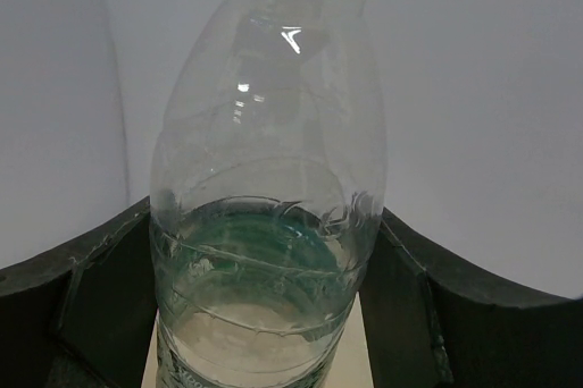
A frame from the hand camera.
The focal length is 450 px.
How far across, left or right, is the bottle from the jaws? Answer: Left: 4 millimetres
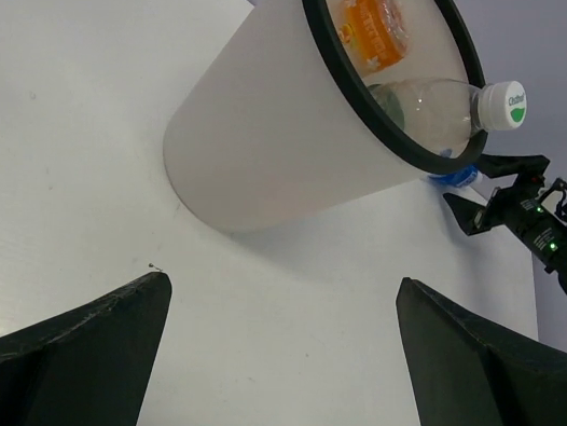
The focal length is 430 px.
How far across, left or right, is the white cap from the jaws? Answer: Right: 139 millimetres
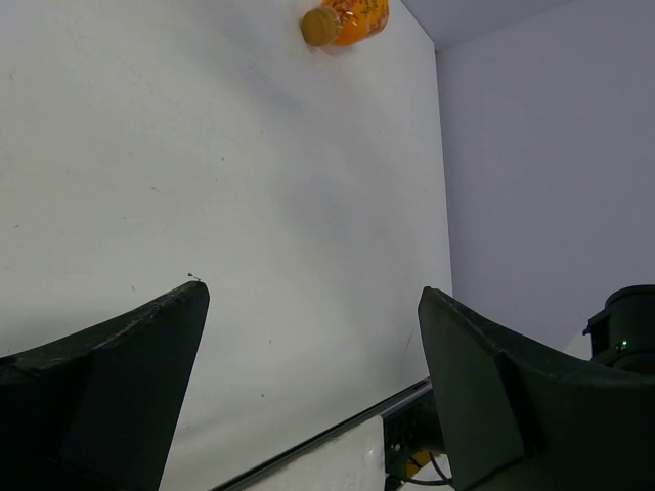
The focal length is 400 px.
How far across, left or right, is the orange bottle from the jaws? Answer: Right: 20 millimetres
